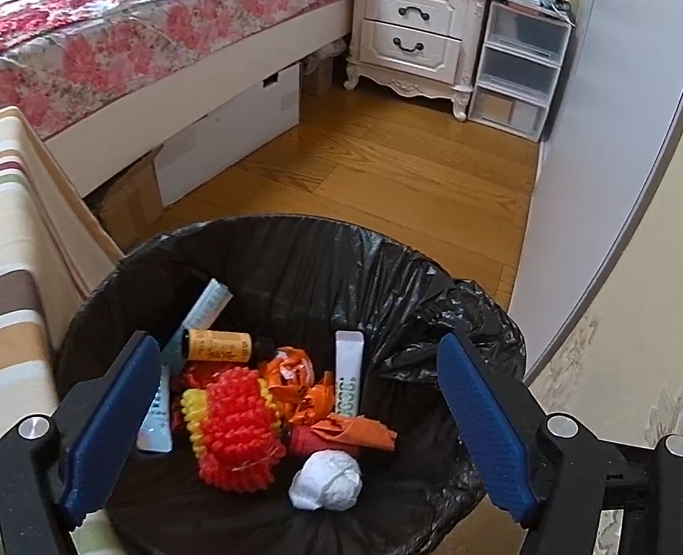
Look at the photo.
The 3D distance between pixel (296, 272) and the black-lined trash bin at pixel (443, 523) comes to 219mm.
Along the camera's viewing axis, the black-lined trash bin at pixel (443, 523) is 190mm out.
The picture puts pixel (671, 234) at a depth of 258mm.
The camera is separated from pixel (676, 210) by 258mm.
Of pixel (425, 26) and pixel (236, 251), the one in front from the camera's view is pixel (236, 251).
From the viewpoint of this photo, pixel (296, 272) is 348mm away.
